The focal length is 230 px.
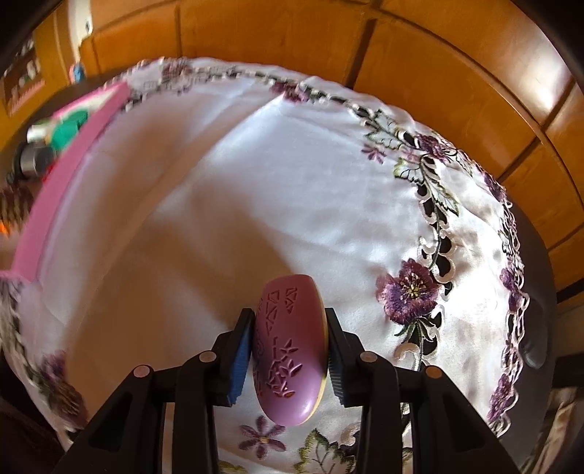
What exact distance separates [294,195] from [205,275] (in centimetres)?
8.9

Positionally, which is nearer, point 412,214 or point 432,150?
point 412,214

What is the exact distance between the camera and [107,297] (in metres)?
0.11

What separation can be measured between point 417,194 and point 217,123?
0.22 m

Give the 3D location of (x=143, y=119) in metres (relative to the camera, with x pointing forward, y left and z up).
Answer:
(0.185, 0.166, 0.157)

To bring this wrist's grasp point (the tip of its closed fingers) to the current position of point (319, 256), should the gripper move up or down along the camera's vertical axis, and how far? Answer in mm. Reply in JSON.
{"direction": "up", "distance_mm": 36}

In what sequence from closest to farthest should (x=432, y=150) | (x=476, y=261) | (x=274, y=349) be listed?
(x=274, y=349) < (x=476, y=261) < (x=432, y=150)

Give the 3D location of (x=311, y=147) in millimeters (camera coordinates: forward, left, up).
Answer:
(196, -23, 103)

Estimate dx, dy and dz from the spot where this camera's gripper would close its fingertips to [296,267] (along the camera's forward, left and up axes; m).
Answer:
(0.017, -0.005, 0.028)

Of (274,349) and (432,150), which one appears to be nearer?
(274,349)

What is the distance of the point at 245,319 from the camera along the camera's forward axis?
0.335ft

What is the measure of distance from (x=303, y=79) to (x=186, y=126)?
20.0cm

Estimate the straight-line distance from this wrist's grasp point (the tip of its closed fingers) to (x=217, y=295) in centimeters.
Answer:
4.5

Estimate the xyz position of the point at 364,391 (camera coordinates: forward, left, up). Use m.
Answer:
(0.064, -0.027, -0.047)

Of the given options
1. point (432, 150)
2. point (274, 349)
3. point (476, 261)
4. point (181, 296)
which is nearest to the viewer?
point (274, 349)

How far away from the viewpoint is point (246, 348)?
0.09 metres

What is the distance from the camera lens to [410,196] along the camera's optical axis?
0.19m

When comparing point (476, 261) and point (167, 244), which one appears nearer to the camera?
point (167, 244)

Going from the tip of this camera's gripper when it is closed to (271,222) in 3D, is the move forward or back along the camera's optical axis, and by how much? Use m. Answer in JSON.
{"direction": "forward", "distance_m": 0.028}

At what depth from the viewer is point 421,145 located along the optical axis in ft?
0.78

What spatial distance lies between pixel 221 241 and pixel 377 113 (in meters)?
0.27

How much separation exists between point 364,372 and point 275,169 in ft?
0.53

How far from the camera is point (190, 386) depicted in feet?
0.20

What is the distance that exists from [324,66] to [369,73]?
0.08m

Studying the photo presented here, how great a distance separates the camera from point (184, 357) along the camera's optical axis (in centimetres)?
11.2

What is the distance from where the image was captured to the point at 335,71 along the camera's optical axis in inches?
11.62

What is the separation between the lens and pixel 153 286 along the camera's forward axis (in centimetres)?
12.5
